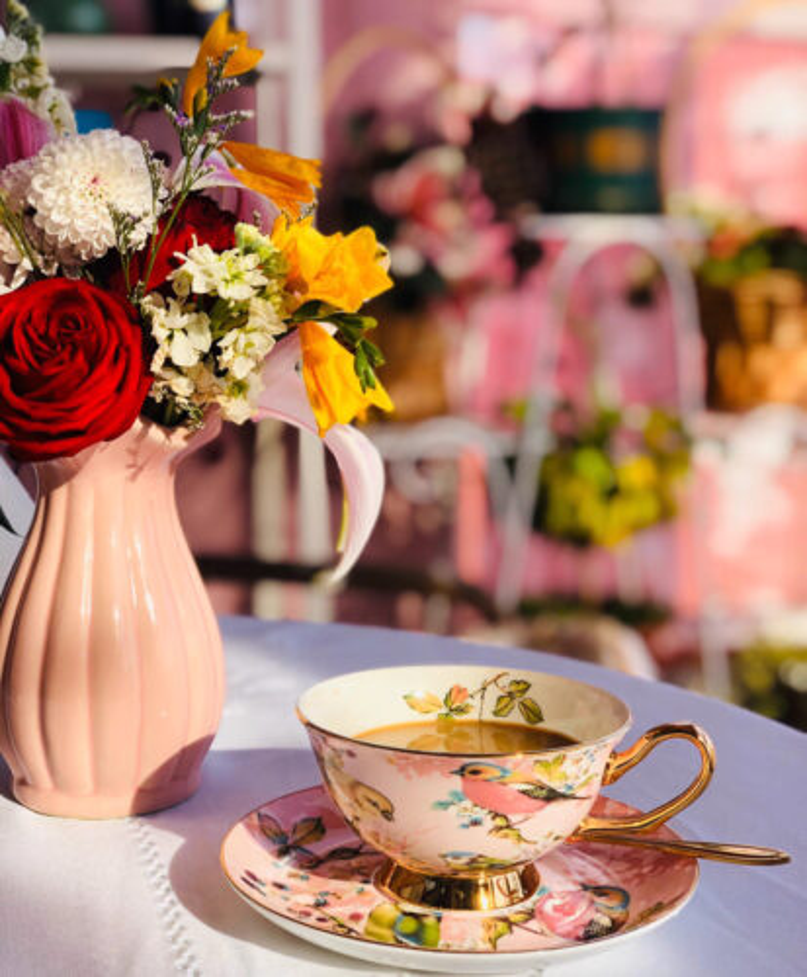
Q1. Which is bigger in real life, the gold rim of teacup at (471, 753) or the gold foot of teacup at (458, 888)?
A1. The gold rim of teacup.

Q2. real length of the teacup gold handle?
A2. Approximately 0.054 m.

Q3. Tell me how far it is between the gold rim of teacup at (471, 753) and the pink teacup at (477, 790).
A3. Approximately 0.039 m.

Q4. How much does the pink teacup at (477, 790) measure along its longest side?
A4. Approximately 0.119 m.

